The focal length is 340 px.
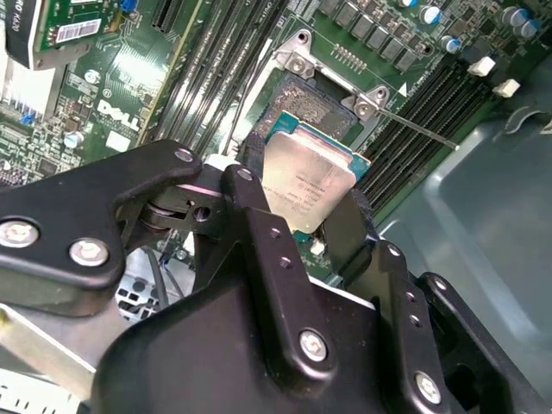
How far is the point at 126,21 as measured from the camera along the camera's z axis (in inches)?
7.21

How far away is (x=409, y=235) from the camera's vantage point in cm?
22.2

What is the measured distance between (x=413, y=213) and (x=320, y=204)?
0.10 metres

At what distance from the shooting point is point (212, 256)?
99 millimetres

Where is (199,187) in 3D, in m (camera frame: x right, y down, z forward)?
(-0.022, -0.005, 0.102)

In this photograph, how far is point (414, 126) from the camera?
18.4 centimetres

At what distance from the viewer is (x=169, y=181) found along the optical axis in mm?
94

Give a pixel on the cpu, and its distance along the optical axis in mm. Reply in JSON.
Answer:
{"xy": [306, 185], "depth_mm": 149}

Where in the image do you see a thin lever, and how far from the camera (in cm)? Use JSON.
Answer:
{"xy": [431, 134], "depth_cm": 21.2}

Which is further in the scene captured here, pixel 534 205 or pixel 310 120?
pixel 310 120

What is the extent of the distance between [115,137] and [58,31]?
95 millimetres

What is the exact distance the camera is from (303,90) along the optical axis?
0.20m

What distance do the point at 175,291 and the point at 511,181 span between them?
271 mm

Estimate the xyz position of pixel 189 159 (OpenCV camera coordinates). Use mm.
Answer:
(-26, -14, 104)

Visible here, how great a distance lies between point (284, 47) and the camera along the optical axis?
0.19m

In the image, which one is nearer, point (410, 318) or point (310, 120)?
point (410, 318)

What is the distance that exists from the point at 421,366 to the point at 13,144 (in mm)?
266

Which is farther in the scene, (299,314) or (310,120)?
(310,120)

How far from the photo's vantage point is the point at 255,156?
0.427 ft
